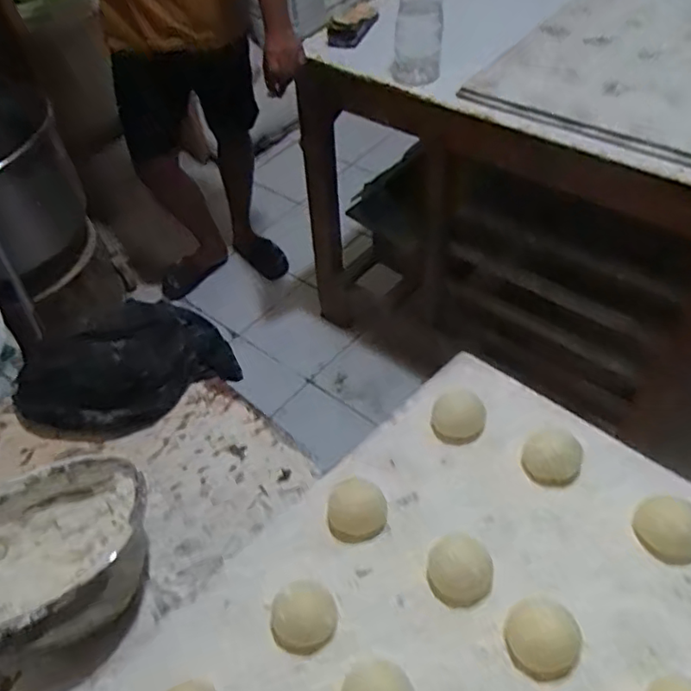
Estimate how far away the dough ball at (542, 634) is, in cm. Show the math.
Endpoints: (542, 597), (542, 682)
True size ~ 6.2 cm
Size in pixels = 682 - 597 = 85 px
Focal length ~ 620 px
Depth = focal length * true size / size in pixels = 620 * 6.2 / 85 = 45.2 cm
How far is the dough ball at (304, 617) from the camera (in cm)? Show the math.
Endpoints: (304, 580), (304, 655)
True size ~ 5.8 cm
Size in pixels = 655 - 580 = 75 px
Depth = focal length * true size / size in pixels = 620 * 5.8 / 75 = 47.9 cm
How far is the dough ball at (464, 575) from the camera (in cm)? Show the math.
Endpoints: (459, 533), (459, 608)
True size ~ 5.8 cm
Size in pixels = 608 - 533 = 75 px
Depth = focal length * true size / size in pixels = 620 * 5.8 / 75 = 47.9 cm
